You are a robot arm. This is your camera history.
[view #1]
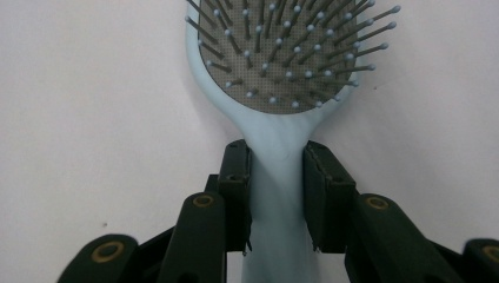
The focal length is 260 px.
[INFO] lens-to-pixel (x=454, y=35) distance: 11.6 cm
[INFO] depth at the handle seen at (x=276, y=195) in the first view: 8.3 cm
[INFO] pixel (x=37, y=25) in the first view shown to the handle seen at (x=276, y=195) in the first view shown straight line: 13.9 cm
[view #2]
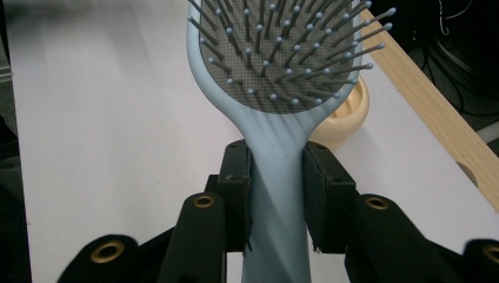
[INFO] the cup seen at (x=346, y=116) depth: 23.9 cm
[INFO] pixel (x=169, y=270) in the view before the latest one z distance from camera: 4.5 cm
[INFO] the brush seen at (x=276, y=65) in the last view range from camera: 8.4 cm
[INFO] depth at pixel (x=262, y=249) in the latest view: 8.3 cm
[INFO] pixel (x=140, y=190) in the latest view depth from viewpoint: 28.5 cm
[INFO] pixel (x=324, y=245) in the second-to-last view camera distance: 7.1 cm
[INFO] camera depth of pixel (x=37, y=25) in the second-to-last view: 12.2 cm
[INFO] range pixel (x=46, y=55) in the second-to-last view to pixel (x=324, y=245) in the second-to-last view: 14.6 cm
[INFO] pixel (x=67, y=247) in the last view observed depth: 25.3 cm
